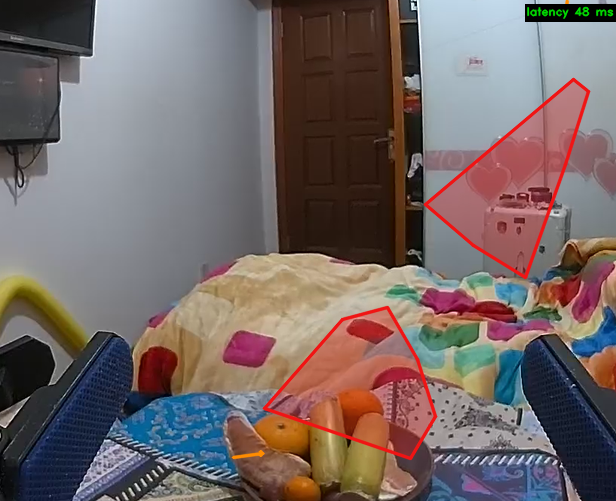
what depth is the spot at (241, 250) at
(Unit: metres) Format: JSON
{"estimate_m": 2.91}
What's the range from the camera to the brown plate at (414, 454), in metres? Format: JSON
{"estimate_m": 0.45}
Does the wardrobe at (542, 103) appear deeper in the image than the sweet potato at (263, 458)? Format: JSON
{"estimate": true}
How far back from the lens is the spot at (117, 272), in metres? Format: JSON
{"estimate_m": 1.80}
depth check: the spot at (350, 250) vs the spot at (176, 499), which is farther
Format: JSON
{"estimate": "spot at (350, 250)"}
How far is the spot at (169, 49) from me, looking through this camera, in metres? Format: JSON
{"estimate_m": 2.04}
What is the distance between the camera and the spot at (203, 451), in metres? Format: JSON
{"estimate_m": 0.50}
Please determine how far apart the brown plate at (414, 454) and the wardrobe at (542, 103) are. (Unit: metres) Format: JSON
{"estimate_m": 2.05}
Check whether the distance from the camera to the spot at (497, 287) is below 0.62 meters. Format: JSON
{"estimate": false}
